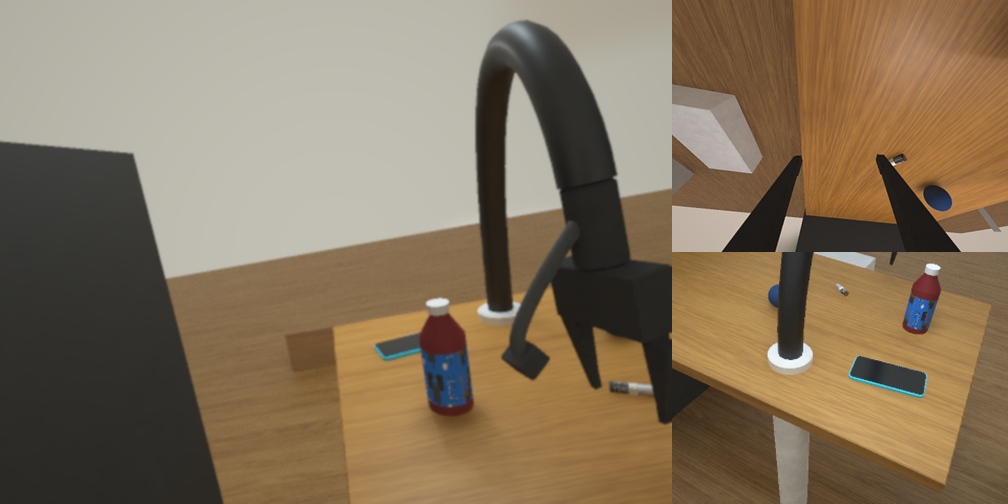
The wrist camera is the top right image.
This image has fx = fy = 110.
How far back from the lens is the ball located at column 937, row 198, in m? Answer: Close to 0.276m.
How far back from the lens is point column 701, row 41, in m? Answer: About 0.647m.
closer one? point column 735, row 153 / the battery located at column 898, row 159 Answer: Should be the battery located at column 898, row 159.
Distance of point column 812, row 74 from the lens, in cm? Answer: Close to 13.9cm.
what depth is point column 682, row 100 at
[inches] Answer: 28.3in.
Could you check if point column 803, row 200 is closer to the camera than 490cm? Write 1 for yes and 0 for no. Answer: 1
